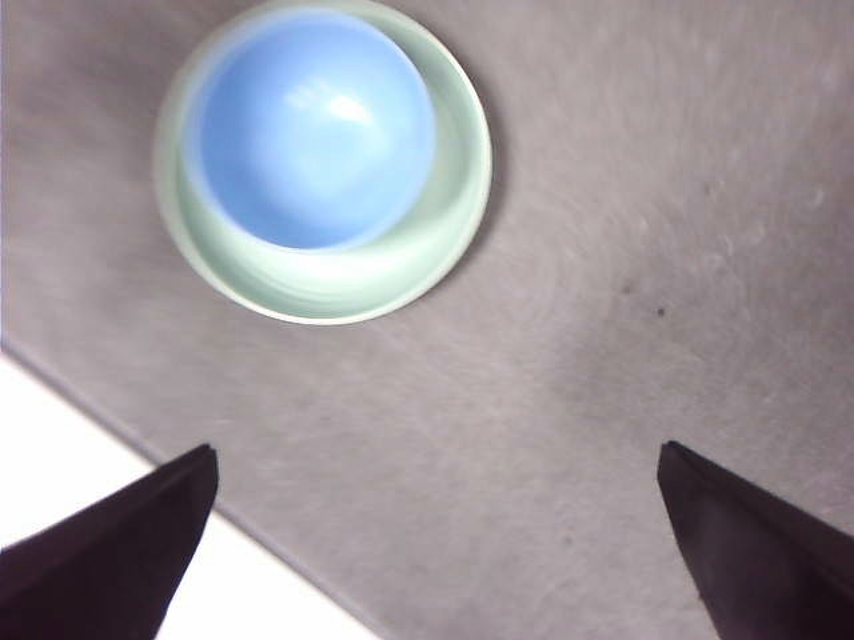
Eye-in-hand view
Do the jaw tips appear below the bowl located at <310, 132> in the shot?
Yes.
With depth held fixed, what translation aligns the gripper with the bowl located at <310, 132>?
8.2 centimeters to the left and 4.4 centimeters up should do it.
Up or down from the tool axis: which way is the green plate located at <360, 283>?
To aim directly at the green plate located at <360, 283>, the end effector must shift, in its own frame, down.
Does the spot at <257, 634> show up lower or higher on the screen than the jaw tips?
In the camera image, the spot at <257, 634> appears lower than the jaw tips.
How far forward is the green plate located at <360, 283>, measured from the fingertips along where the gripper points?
25.3 centimeters more.
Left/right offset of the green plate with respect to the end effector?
Around 4.8 centimeters to the left.
